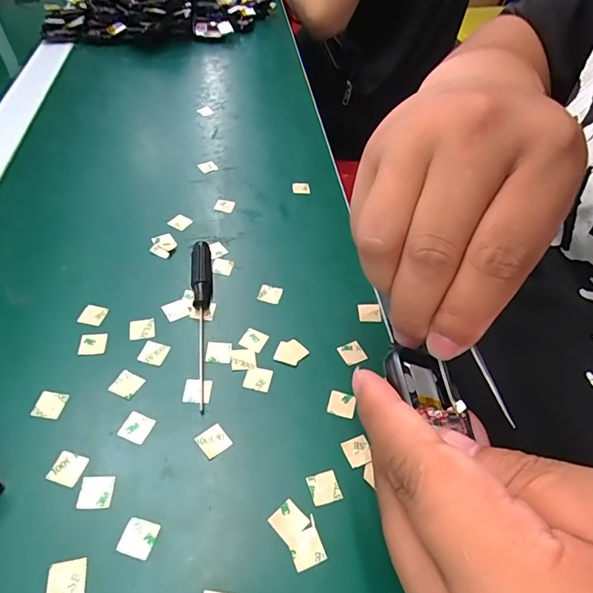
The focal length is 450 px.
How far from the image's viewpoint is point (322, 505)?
8.92 inches

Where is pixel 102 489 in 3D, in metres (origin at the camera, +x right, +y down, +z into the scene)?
(-0.097, 0.097, 0.223)

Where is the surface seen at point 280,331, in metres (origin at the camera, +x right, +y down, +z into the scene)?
(-0.011, 0.024, 0.299)

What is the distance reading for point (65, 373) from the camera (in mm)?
265

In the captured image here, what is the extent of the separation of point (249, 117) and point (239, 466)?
0.386 metres

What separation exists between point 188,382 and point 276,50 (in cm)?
54.2

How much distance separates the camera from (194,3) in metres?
0.628

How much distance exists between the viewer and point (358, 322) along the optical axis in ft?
1.021

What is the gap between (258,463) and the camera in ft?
0.783

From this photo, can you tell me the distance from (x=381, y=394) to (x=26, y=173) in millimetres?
378

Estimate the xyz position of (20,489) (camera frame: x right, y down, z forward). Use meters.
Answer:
(-0.136, 0.095, 0.220)

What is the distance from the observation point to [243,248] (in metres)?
0.352

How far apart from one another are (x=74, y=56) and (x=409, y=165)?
0.583 m

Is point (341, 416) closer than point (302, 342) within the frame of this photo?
Yes

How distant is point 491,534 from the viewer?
104 mm

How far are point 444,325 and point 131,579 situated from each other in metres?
0.176

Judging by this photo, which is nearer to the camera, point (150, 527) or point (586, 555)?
point (586, 555)

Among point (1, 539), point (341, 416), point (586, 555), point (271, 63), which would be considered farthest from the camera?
point (271, 63)

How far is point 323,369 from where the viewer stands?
0.925 feet

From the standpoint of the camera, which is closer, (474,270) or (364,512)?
(474,270)

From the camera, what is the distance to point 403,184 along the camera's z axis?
6.28 inches

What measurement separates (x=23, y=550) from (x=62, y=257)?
199 mm

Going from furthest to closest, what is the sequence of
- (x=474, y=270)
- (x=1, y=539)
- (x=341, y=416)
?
1. (x=341, y=416)
2. (x=1, y=539)
3. (x=474, y=270)
